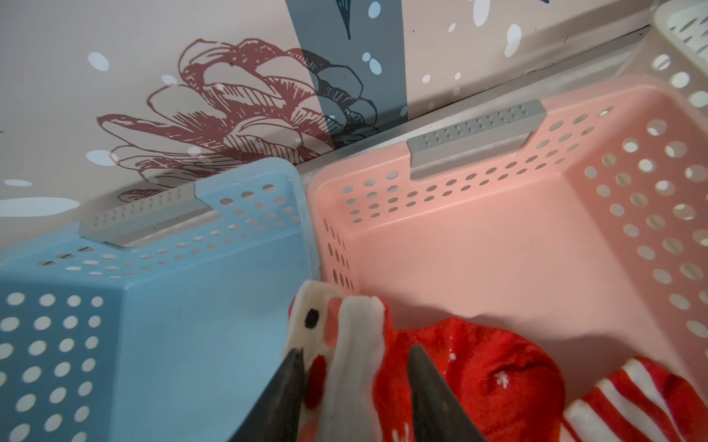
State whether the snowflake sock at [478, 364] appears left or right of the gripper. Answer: right
